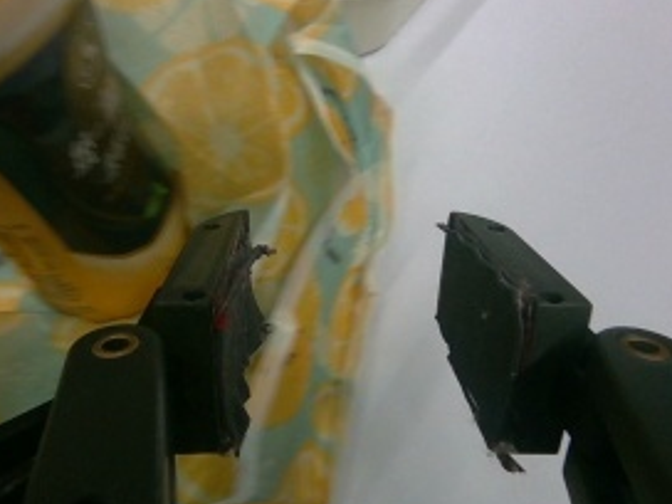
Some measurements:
real distance the point at 478,53 to the point at 60,213: 7.4 in.
nearer item, the point at 322,201 vs the point at 532,349: The point at 532,349.
real distance the point at 374,480 to the point at 532,349: 4.3 in.
range to the point at 374,480: 6.7 in.
far object the point at 235,483 vs the point at 33,92: The point at 235,483.
which farther the point at 478,53 or the point at 60,213: The point at 478,53.
the point at 235,483 → the point at 33,92 length: 3.7 in.
